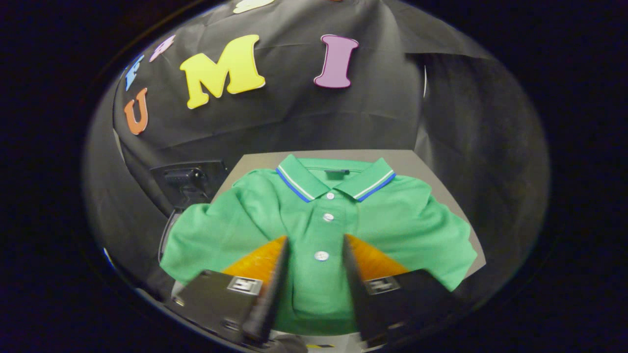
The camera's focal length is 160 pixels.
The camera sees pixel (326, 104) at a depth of 551 mm.
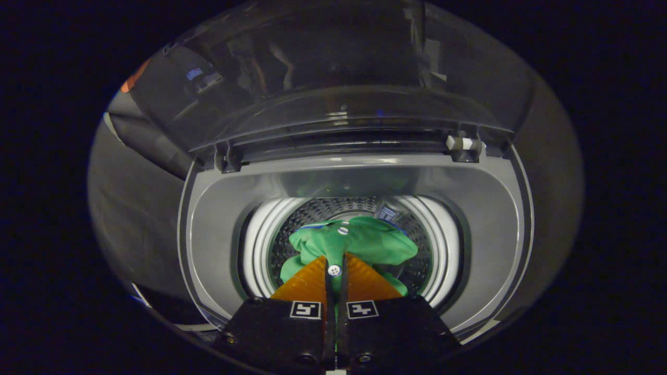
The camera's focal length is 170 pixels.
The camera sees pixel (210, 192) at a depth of 149 mm.
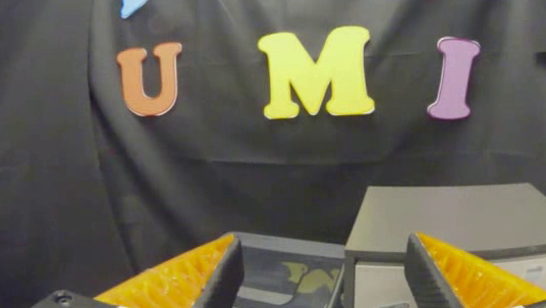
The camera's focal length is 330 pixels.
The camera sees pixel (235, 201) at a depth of 1228 mm.
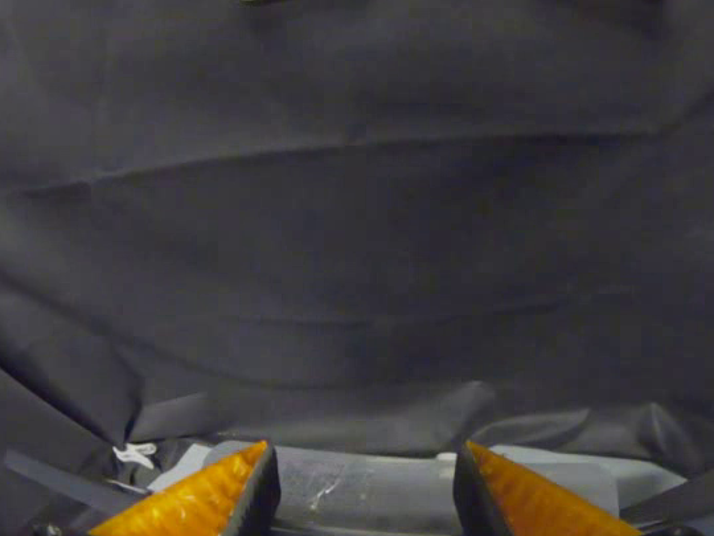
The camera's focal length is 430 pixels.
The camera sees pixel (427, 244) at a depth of 463 mm.
